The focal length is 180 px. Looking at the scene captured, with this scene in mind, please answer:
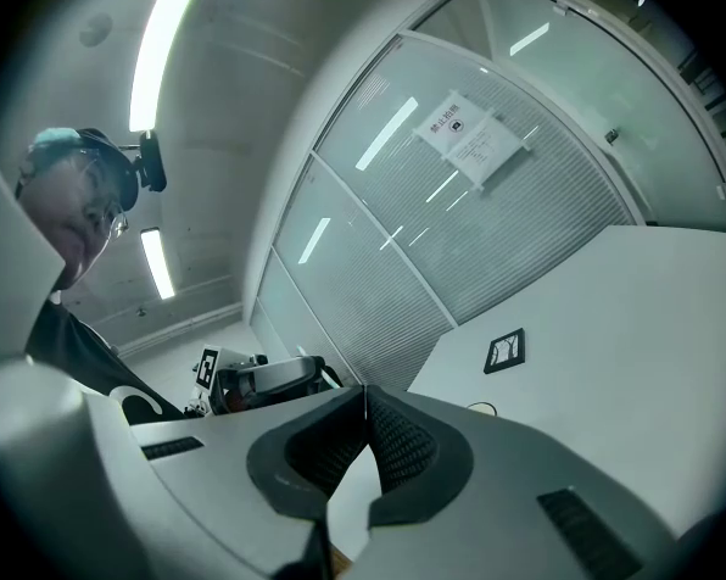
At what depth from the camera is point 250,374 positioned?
0.19 meters

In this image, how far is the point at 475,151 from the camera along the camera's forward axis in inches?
26.56

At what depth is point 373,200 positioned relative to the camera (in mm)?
1087

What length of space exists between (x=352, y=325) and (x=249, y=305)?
229.3 centimetres

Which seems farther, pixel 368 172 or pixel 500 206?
pixel 368 172

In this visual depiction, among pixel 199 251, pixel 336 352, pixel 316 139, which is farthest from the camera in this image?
pixel 199 251

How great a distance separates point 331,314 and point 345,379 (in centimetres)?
71.8

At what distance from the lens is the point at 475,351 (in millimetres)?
570

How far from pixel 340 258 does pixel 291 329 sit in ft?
4.15

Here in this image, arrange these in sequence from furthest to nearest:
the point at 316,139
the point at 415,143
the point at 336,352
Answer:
the point at 336,352
the point at 316,139
the point at 415,143

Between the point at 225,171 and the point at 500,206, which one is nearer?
the point at 500,206

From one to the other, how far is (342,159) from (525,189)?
1.10m

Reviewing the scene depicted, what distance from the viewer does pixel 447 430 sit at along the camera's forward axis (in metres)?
0.06

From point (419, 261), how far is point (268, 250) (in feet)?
5.59

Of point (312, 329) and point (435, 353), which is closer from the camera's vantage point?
point (435, 353)

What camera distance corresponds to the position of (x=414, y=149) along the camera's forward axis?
2.788 feet

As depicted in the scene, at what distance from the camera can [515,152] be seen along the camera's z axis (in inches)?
22.70

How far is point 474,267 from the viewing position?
0.85 meters

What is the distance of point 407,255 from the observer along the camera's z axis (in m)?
1.06

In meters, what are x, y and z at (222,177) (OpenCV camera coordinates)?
(-1.783, -1.440, 1.818)

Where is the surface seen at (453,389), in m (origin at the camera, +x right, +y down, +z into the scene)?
(0.263, 0.288, 0.463)

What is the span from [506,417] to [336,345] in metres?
1.55

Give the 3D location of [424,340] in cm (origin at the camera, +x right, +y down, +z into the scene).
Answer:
(39.5, 32.4, 112.7)
